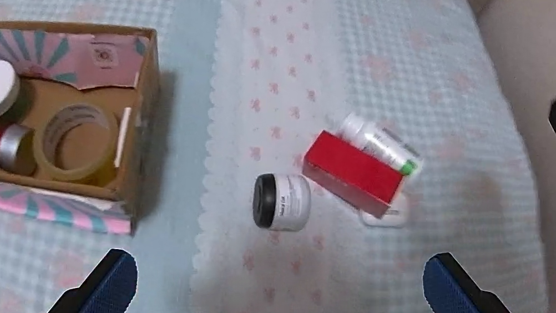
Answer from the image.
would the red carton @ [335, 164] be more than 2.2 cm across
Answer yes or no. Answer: Yes.
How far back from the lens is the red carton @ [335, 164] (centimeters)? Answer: 34.7 cm.
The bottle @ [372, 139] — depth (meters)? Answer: 0.373 m.
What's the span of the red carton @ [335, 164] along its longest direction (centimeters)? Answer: 10.3 cm.
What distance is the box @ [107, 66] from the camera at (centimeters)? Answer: 33.8 cm.
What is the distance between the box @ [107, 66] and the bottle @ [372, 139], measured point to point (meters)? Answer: 0.308 m.
